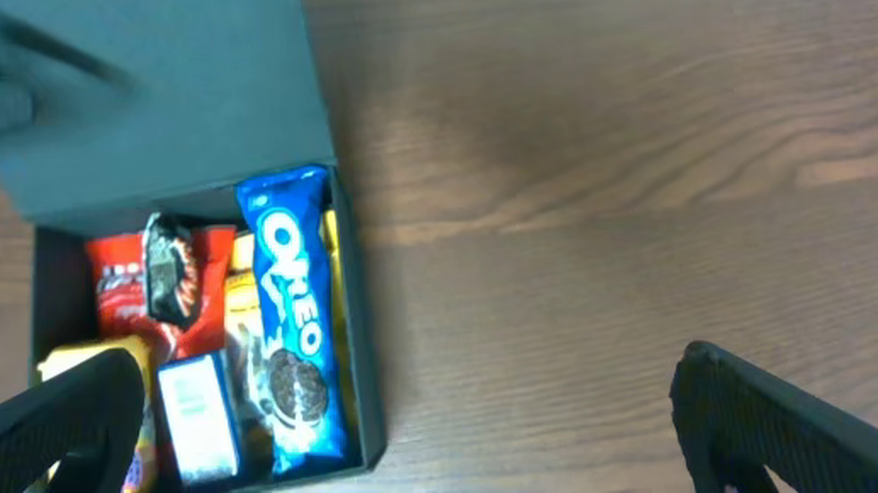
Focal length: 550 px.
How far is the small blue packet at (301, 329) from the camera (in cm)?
32.3
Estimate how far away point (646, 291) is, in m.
0.396
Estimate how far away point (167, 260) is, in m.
0.368
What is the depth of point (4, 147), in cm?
31.6
